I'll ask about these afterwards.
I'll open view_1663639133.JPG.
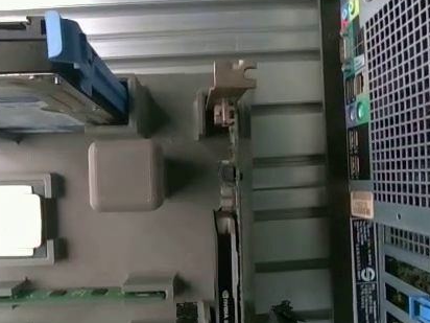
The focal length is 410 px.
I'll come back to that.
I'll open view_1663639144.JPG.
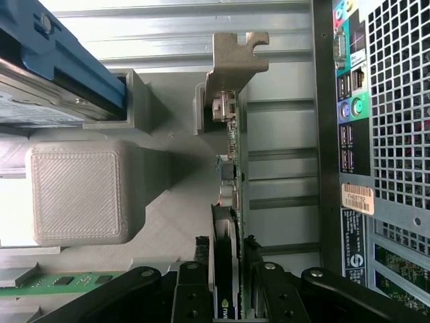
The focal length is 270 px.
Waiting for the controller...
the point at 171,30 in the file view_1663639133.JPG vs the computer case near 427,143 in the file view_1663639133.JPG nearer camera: computer case near 427,143 in the file view_1663639133.JPG
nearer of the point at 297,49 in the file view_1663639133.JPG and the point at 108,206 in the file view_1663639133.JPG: point at 108,206 in the file view_1663639133.JPG
